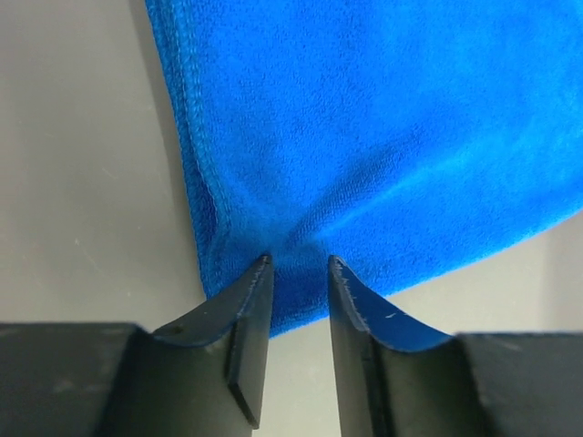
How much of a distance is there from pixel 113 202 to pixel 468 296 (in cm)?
21.0

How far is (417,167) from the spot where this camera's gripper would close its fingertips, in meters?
0.067

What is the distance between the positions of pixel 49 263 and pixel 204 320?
7.3cm

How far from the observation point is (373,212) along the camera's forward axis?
154mm

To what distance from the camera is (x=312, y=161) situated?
13.7 centimetres

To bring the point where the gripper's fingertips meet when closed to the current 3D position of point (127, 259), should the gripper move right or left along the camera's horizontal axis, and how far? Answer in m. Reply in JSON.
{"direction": "left", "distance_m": 0.063}

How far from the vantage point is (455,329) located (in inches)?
8.95

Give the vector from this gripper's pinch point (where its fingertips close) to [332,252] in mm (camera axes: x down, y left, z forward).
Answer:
(-5, -14, 0)

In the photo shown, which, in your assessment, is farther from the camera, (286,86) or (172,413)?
(286,86)

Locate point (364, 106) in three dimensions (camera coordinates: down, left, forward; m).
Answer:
(-0.044, -0.027, 0.140)

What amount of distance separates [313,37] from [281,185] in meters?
0.054

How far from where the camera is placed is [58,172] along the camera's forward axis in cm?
11.4

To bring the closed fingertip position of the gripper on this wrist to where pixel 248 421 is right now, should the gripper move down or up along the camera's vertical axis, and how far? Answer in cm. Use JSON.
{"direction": "down", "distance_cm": 3.2}

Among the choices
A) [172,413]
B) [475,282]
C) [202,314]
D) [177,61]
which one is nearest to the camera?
[172,413]

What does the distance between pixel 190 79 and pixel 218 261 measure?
0.203 ft

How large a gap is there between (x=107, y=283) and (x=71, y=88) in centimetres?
6.7

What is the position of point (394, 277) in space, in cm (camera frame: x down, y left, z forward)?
(2.7, -4.6, 16.6)

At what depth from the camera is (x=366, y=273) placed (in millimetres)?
159

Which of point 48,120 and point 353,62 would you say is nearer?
point 48,120

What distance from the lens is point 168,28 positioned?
0.359ft

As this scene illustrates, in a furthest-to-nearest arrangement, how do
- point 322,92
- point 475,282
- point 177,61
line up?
point 475,282
point 322,92
point 177,61

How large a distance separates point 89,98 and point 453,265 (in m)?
0.175

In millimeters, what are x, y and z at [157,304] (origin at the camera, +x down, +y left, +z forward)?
(33, 54, 138)

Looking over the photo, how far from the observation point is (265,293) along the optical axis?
118 millimetres

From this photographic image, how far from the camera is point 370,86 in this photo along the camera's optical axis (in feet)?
0.458

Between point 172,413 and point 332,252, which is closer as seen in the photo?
point 172,413

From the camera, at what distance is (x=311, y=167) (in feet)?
0.449
